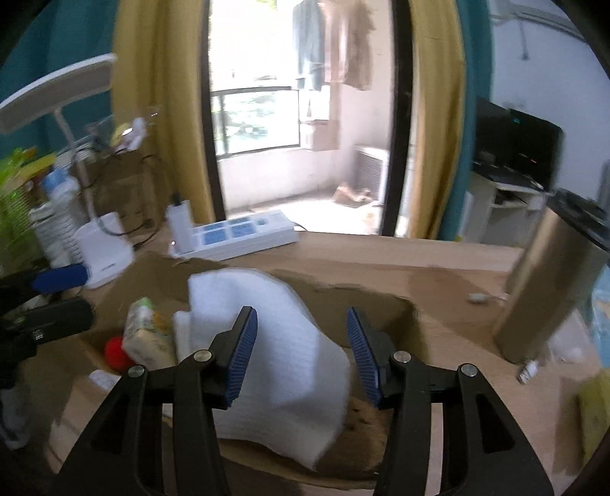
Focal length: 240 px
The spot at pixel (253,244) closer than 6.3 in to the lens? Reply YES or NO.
NO

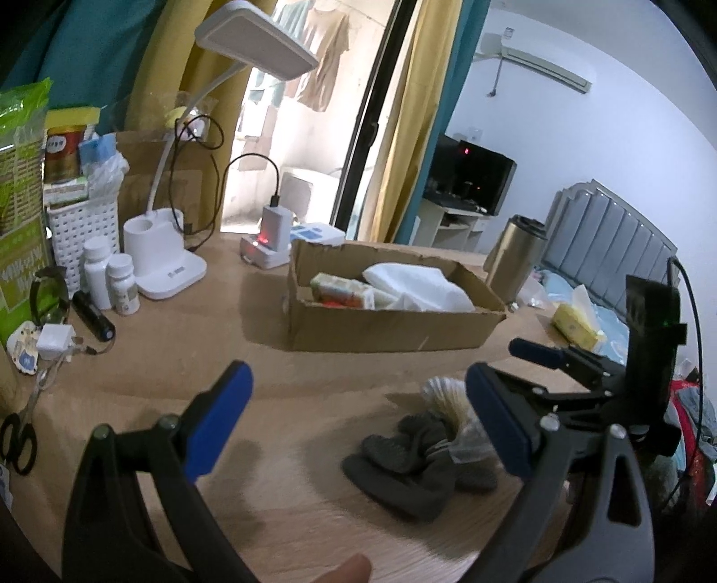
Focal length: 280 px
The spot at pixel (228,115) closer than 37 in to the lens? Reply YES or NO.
YES

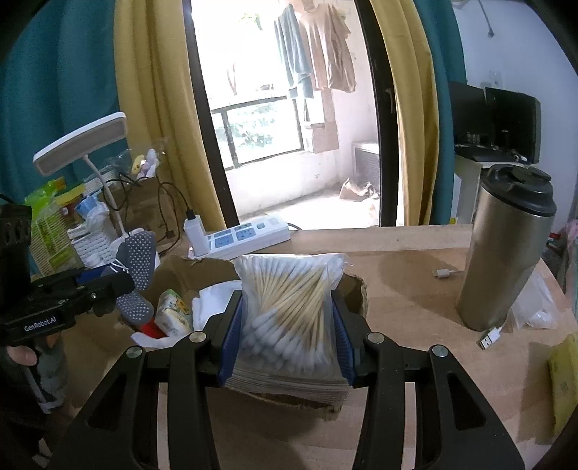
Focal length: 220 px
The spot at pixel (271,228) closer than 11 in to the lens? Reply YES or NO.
NO

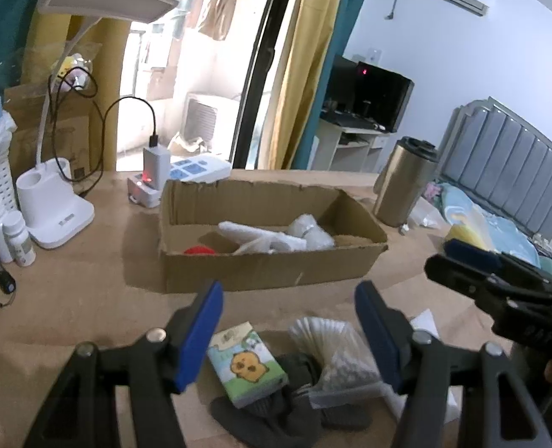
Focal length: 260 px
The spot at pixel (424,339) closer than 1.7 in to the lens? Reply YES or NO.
NO

